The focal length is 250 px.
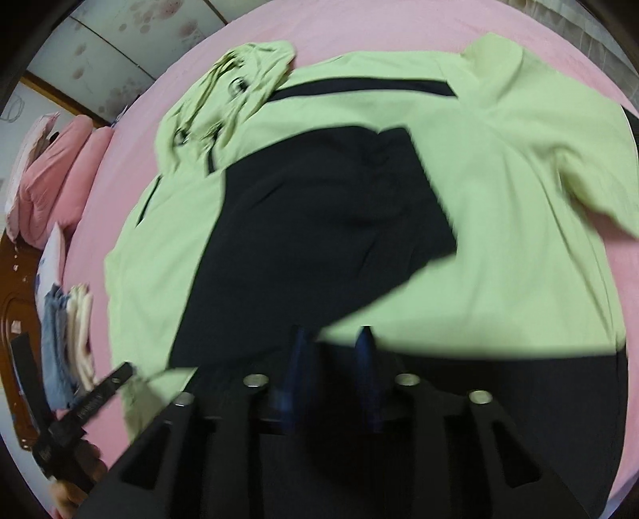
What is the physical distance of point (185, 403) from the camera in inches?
2.62

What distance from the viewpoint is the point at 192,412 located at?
6.2 cm

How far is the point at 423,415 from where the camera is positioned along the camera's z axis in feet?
0.204

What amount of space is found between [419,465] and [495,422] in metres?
0.033

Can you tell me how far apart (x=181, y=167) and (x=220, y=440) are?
1.292 feet

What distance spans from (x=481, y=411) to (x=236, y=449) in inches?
3.00

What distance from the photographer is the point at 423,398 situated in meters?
0.070

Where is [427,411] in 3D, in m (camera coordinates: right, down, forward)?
(0.033, 0.045, 0.064)

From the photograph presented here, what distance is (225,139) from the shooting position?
0.291m

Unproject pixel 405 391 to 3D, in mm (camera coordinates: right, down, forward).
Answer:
(28, 42, 74)

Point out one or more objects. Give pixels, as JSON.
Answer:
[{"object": "pink bed", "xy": [359, 24]}, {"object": "black panel", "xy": [319, 231]}]

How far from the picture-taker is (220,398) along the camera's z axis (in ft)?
0.234

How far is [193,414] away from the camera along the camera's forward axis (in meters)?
0.062

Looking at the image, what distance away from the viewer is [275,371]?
3.49 inches
